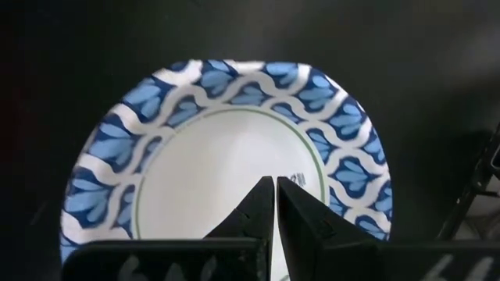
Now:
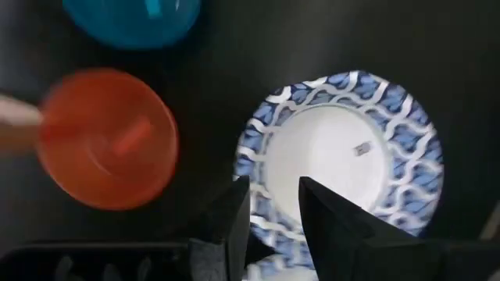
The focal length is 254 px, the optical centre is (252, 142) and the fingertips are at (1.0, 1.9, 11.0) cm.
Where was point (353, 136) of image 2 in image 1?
[284, 165]
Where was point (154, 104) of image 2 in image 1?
out of view
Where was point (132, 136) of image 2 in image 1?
out of view
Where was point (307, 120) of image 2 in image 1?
[222, 130]
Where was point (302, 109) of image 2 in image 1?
[217, 109]
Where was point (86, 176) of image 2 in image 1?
out of view
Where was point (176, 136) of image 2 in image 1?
out of view
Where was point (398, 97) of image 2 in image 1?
[355, 117]
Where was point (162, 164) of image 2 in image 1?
out of view
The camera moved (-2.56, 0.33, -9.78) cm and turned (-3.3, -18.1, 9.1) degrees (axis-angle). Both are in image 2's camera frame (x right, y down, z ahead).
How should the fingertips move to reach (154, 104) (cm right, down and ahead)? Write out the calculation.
Match in image 1: out of view, so can't triangulate
Estimated depth: about 25.8 cm
Right of the camera = (x - centre x) * depth / focal length = (154 - 252) * 25.8 / 254 = -10.0 cm
Down from the camera = (y - centre y) * depth / focal length = (104 - 142) * 25.8 / 254 = -3.9 cm
From the fingertips = (right, down, depth) - fingertips = (-10.0, -3.9, 25.8) - (1.0, 1.9, 11.0) = (-11.0, -5.8, 14.8) cm
Is that point where the fingertips would close? no
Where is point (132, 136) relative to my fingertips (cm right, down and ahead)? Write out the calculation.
Match in image 1: out of view, so can't triangulate
Estimated depth: about 27.4 cm
Right of the camera = (x - centre x) * depth / focal length = (132 - 252) * 27.4 / 254 = -12.9 cm
Down from the camera = (y - centre y) * depth / focal length = (136 - 142) * 27.4 / 254 = -0.6 cm
From the fingertips = (right, down, depth) - fingertips = (-12.9, -0.6, 27.4) - (1.0, 1.9, 11.0) = (-13.9, -2.5, 16.4) cm
Is that point where the fingertips would close? no
